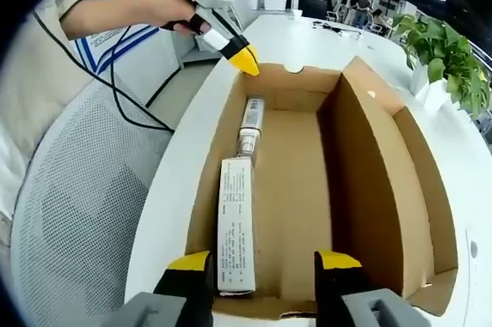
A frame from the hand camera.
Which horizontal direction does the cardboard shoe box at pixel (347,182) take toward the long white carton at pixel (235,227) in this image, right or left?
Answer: left
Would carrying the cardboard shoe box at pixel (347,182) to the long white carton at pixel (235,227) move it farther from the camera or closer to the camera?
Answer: closer
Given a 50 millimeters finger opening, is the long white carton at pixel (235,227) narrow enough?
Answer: yes
